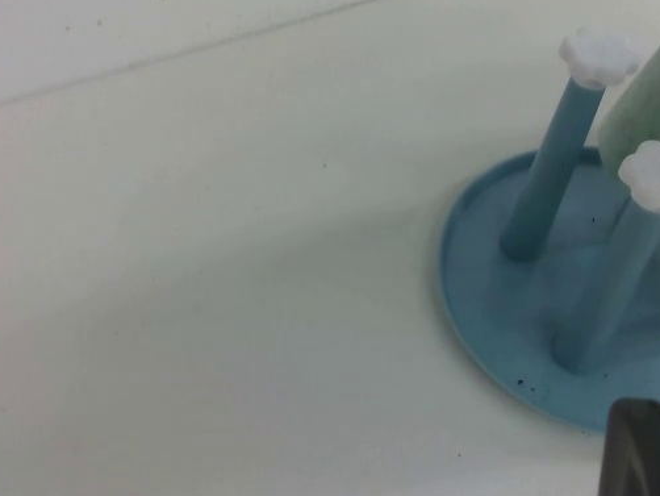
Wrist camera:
From the camera's viewpoint, is pixel 510,146 closer in than pixel 640,188? Return a boolean. Answer: false
Does pixel 36,236 lie farther from the camera than pixel 67,457? Return a boolean. Answer: true
Less than 300 mm between the lens and pixel 330,28? Return a boolean. Answer: false
In this picture, how far from the camera is pixel 514,408? Answer: about 403 mm
What's the range from the camera to pixel 47,91? Answer: about 551 mm
